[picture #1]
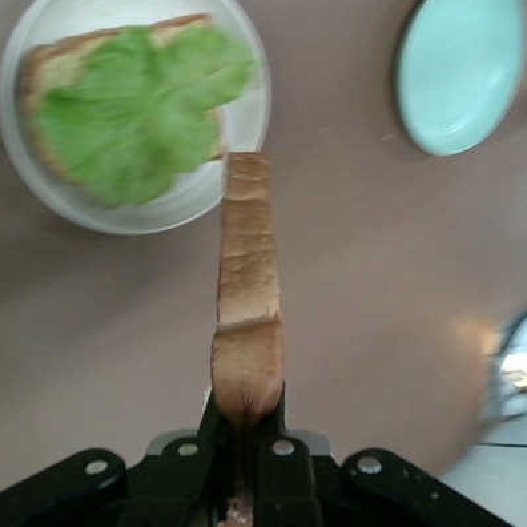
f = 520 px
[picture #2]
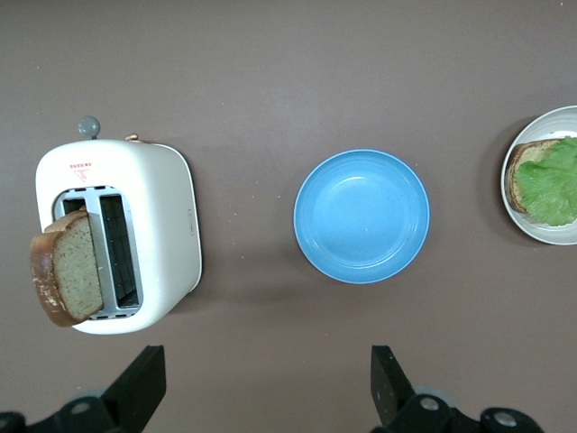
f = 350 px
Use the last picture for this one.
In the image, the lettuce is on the right.
